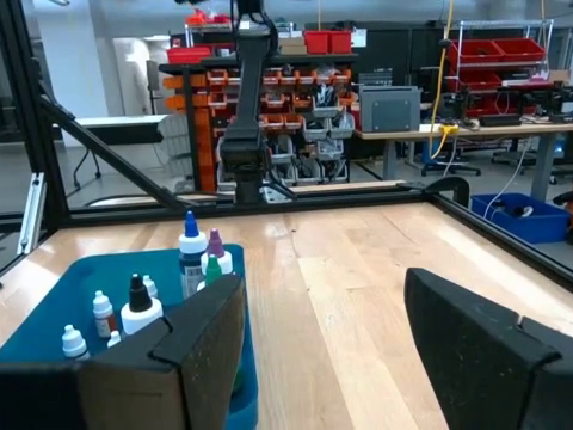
Query: how much further forward from the fingertips to the purple cap at (214, 243)
Answer in a sentence.
Result: The approach depth from the fingertips to the purple cap at (214, 243) is about 21.4 cm.
Query: Must the end effector translate rightward to align with the black cap at (140, 303)? Reply YES or NO.
Result: NO
Query: How much more forward travel do the fingers need to be level with the black cap at (140, 303)? Answer in a sentence.
Result: The forward offset of the black cap at (140, 303) from the gripper's fingertips along the approach axis is 13.0 cm.
Query: on the wrist cam picture how far up or down is the black cap at (140, 303) from where the fingers aim
Answer in a sentence.
Result: For the arm to point straight at the black cap at (140, 303), its up/down shift in the gripper's own frame is 9.3 cm down.
